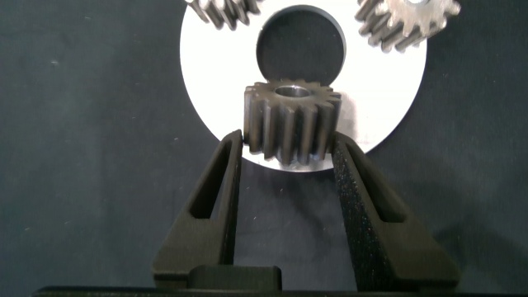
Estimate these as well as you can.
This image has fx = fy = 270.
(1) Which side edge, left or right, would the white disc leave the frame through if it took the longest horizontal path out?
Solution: Left
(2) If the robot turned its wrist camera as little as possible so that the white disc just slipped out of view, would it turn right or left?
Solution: Left
